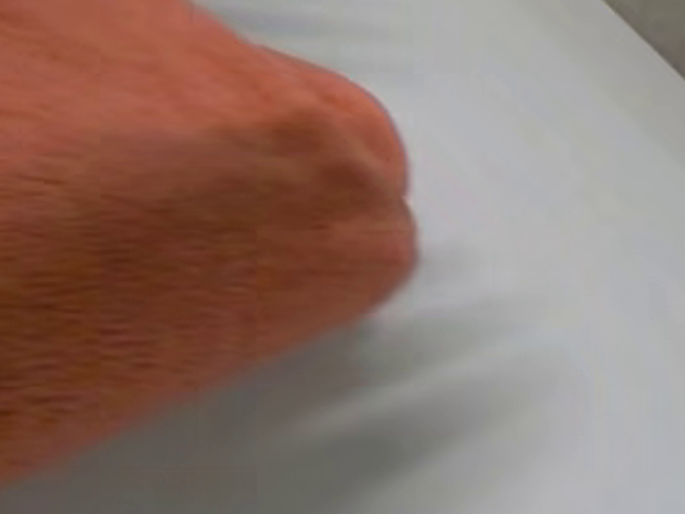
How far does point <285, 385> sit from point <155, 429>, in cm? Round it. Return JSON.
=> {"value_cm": 4}
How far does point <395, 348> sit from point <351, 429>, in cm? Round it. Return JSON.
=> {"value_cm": 4}
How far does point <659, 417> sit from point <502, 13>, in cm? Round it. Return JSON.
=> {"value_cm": 30}
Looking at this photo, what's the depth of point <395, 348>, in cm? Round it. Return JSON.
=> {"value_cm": 28}
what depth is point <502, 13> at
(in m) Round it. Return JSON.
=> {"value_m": 0.56}
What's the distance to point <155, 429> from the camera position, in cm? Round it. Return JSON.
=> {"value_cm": 22}
